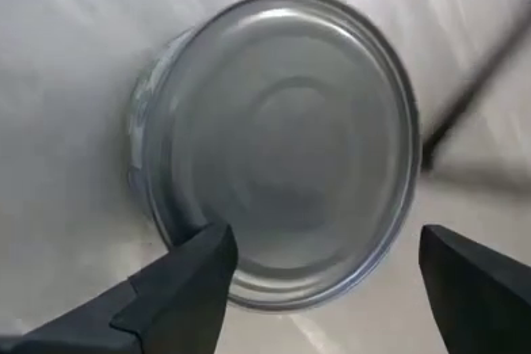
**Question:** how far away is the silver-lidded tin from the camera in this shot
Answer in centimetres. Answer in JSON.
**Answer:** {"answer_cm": 11.1}

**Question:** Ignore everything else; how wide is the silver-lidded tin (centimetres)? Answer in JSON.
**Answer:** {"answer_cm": 7.6}

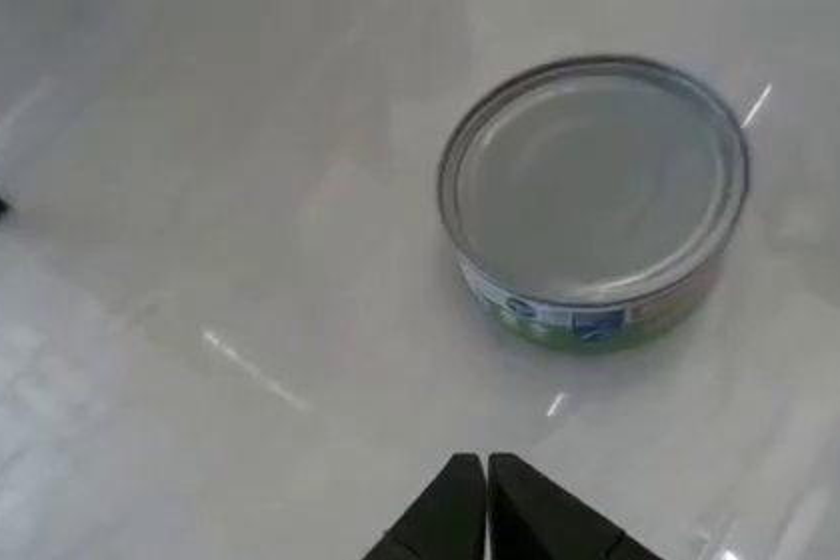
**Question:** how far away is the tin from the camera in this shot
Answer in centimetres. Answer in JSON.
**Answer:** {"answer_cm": 18.2}

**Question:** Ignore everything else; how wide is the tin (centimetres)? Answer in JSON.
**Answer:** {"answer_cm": 8.4}

